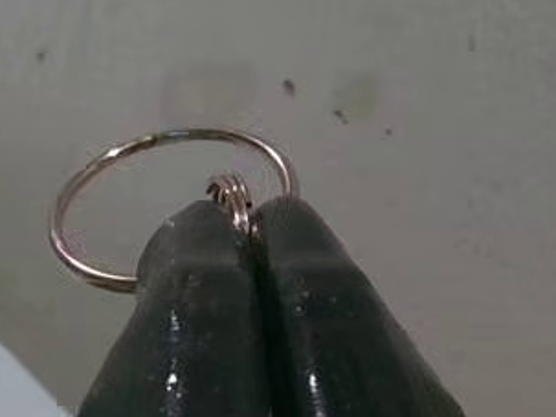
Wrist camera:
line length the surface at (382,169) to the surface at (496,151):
0.05 metres
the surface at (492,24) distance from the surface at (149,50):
0.22 metres
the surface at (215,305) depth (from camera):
0.07 metres
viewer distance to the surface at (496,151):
0.32 metres
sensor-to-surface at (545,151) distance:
0.31 metres
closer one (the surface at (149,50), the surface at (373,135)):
the surface at (373,135)
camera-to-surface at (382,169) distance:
0.35 metres
